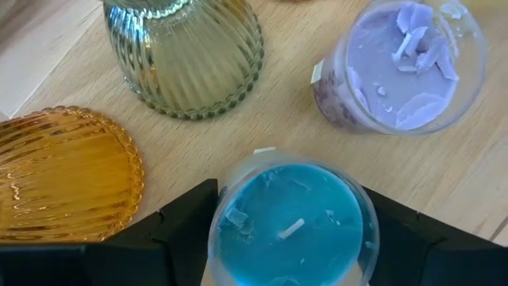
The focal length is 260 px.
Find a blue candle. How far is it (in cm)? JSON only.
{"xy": [290, 233], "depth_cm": 8.4}
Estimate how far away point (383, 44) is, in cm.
10.1
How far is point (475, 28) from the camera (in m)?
0.096
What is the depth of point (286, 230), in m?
0.084
